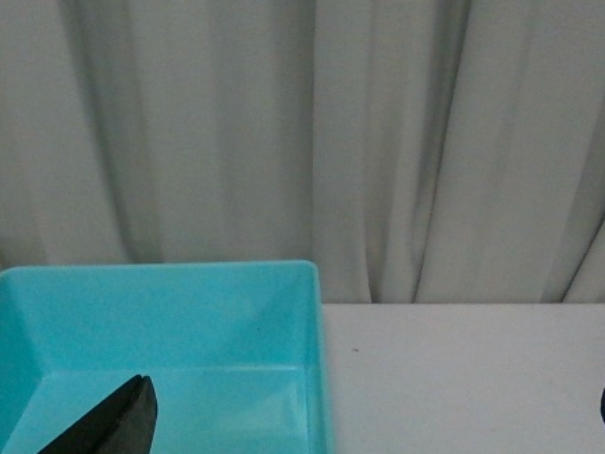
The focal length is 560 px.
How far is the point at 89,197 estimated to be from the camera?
1.608ft

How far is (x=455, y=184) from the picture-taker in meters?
0.487

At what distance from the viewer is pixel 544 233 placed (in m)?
0.513

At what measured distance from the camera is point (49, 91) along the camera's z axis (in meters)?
0.438

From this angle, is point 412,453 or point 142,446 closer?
point 142,446

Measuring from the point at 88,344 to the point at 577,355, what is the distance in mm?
432

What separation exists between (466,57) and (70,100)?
308 mm

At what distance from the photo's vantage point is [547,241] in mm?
519

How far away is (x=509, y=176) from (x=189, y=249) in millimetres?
295

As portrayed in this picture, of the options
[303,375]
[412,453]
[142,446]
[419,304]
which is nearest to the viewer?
[142,446]

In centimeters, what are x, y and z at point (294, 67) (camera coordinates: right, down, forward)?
(-0.6, -12.6, 45.0)

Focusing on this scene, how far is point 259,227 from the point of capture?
51.8 cm

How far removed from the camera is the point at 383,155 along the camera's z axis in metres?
0.476

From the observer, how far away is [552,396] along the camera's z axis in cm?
45.0

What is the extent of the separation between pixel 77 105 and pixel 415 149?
27.5cm

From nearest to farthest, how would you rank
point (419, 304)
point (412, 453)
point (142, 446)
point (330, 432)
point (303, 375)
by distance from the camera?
point (142, 446)
point (330, 432)
point (412, 453)
point (303, 375)
point (419, 304)

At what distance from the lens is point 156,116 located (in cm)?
45.5

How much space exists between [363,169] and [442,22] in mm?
128

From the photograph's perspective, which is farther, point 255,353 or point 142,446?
point 255,353

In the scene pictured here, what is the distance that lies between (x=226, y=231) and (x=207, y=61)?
0.500 ft

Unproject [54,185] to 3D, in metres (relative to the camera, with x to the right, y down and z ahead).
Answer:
(-0.212, -0.035, 0.484)

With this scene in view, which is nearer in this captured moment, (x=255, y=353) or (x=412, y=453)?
(x=412, y=453)

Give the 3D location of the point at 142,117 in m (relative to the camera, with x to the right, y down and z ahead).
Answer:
(-0.131, -0.089, 0.466)
